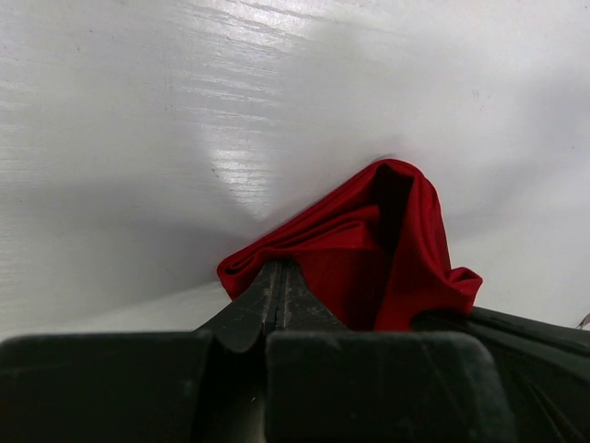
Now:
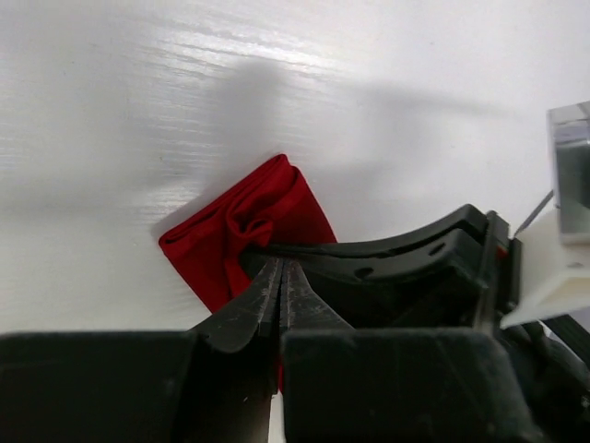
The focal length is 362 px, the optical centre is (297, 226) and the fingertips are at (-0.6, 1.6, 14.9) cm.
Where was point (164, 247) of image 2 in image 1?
[223, 277]
